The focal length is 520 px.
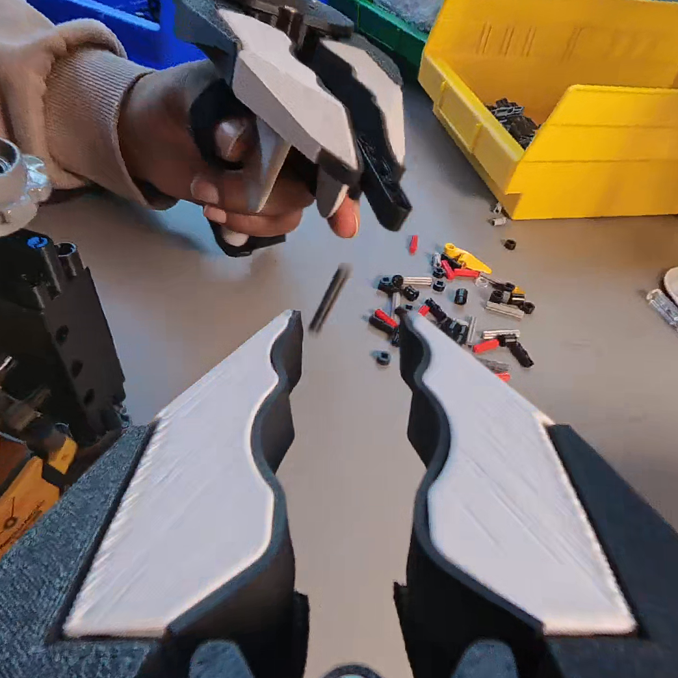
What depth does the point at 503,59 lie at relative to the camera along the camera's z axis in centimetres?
50.3

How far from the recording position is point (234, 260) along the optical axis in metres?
0.333

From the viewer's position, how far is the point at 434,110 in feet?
1.654

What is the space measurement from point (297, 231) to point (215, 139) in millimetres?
151

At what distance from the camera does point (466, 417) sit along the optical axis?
0.311 feet

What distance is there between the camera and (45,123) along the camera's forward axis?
30.2cm

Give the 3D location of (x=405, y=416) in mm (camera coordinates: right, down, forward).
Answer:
(34, 40, 260)

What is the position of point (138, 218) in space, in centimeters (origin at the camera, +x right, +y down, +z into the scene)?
(-13.1, -7.8, 35.3)

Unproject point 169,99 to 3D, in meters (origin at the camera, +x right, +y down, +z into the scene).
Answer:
(-0.080, -0.113, 0.258)

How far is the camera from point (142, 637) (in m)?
0.061

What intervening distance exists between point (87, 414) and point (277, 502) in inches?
5.37

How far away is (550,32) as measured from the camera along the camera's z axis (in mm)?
496

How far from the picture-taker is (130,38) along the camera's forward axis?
46.6cm

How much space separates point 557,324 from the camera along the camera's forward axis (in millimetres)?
320
